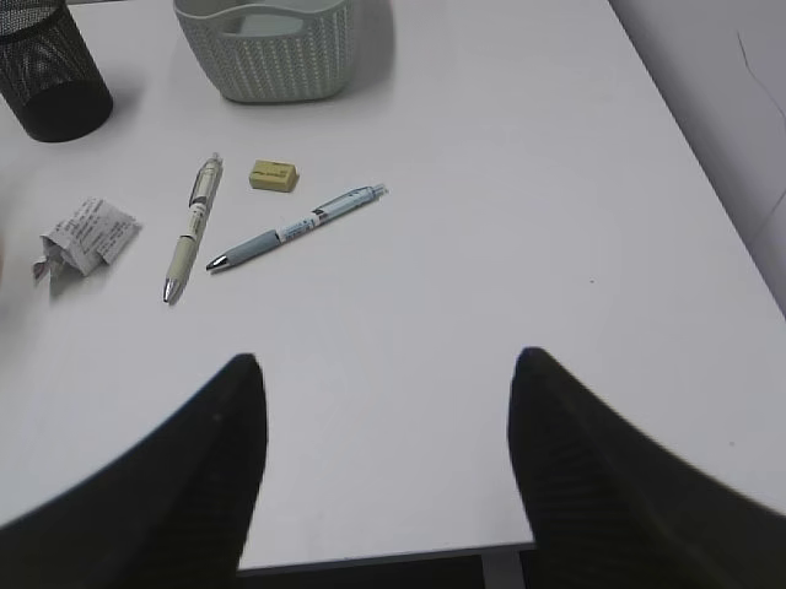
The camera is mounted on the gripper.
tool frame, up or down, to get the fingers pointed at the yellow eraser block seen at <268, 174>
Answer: down
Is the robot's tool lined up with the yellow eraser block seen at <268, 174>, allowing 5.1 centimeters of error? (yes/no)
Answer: no
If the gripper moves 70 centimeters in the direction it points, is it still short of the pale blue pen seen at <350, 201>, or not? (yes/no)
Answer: no
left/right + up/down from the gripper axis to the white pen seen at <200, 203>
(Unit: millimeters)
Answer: 135 millimeters left and 68 millimeters down
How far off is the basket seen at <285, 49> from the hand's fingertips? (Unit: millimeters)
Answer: 419 millimeters
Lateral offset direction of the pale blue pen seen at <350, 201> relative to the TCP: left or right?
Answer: left
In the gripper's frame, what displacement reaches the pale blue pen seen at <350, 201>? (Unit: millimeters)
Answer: 23 millimeters left, 65 millimeters down and 329 millimeters forward
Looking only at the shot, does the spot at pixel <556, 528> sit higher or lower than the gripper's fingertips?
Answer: lower
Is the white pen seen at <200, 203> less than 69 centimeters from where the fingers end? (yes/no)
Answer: yes
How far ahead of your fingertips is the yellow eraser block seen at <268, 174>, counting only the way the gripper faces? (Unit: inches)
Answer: 14.0 inches
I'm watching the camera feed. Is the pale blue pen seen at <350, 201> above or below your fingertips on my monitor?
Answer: above
